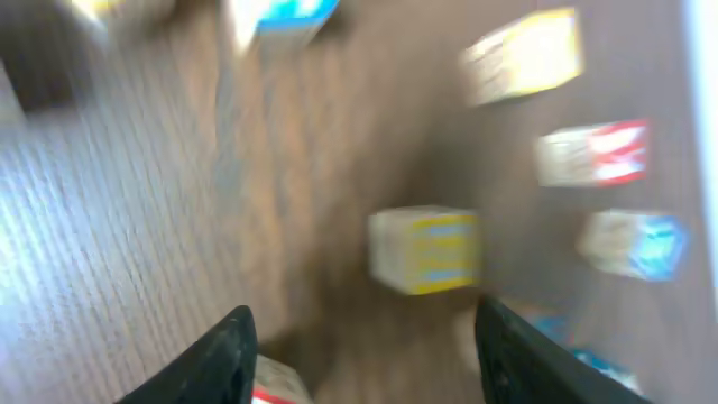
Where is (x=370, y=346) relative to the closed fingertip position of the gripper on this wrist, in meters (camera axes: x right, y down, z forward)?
(0.007, 0.032, 0.072)

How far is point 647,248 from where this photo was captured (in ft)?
0.646

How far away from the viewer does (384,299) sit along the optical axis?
0.551 ft

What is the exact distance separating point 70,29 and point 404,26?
0.411 ft

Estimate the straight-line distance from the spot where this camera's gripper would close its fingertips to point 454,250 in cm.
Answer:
6.4

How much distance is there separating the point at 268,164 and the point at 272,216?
0.067 feet

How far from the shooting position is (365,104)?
0.158 metres

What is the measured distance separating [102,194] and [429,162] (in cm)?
13.2

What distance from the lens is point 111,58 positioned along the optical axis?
4.76 inches

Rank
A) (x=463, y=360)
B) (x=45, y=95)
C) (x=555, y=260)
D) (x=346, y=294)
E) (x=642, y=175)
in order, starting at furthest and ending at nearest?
(x=642, y=175)
(x=555, y=260)
(x=463, y=360)
(x=346, y=294)
(x=45, y=95)

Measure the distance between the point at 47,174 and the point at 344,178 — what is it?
0.103 m

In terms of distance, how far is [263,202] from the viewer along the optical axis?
144 millimetres

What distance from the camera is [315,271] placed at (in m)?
0.154

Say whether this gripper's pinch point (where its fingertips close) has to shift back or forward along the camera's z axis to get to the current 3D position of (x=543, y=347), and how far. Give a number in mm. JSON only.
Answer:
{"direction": "back", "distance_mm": 27}

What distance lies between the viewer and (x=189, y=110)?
0.131 metres

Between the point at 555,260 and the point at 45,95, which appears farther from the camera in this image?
the point at 555,260

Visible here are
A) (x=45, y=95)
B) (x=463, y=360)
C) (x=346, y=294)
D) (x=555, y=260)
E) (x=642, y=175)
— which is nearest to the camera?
(x=45, y=95)

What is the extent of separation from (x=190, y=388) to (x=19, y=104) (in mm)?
109

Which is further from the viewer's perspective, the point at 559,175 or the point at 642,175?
the point at 642,175

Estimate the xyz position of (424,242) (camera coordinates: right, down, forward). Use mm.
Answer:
(26, 16, 139)

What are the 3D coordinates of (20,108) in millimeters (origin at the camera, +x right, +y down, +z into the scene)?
(-104, -29, 113)

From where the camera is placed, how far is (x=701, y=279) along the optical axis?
0.894ft

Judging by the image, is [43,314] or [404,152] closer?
[43,314]

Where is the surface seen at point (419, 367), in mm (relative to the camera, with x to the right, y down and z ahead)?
(31, 82, 178)

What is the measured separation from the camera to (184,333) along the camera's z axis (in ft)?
0.444

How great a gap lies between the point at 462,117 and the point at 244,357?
5.64 inches

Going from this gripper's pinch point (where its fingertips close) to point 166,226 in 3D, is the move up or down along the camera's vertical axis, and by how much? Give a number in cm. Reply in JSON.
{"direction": "up", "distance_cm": 2.5}
